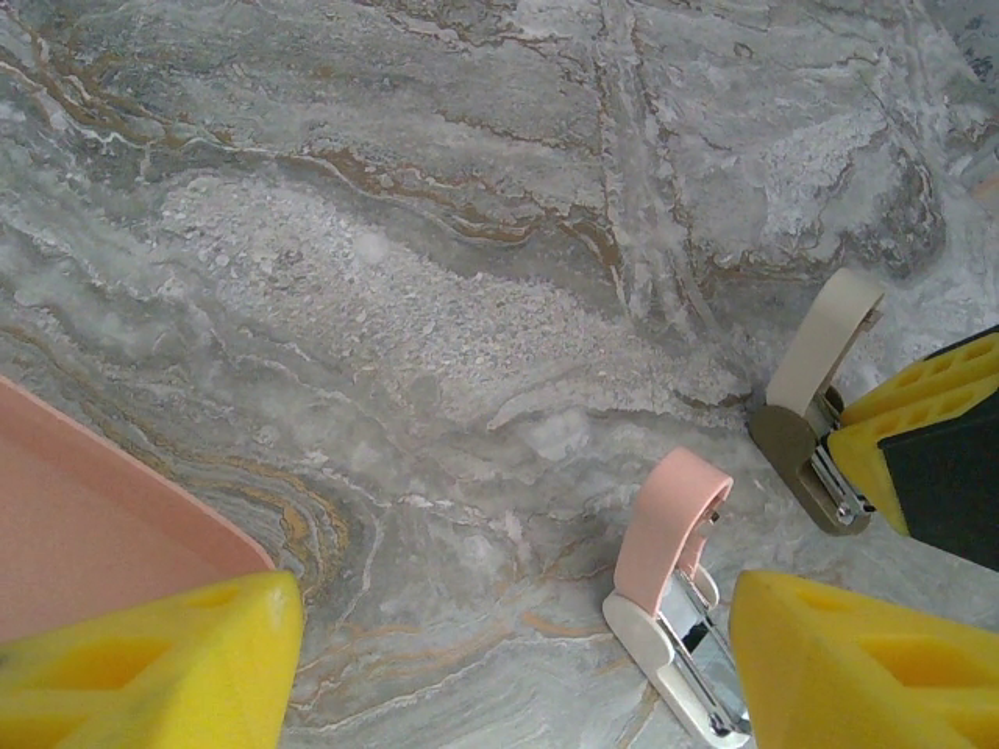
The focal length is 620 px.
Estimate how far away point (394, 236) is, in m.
0.217
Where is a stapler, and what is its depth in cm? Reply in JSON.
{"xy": [657, 609], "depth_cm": 17.6}
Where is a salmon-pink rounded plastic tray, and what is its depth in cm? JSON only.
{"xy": [102, 537], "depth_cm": 15.5}
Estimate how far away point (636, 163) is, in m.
0.276
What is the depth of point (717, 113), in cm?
31.0
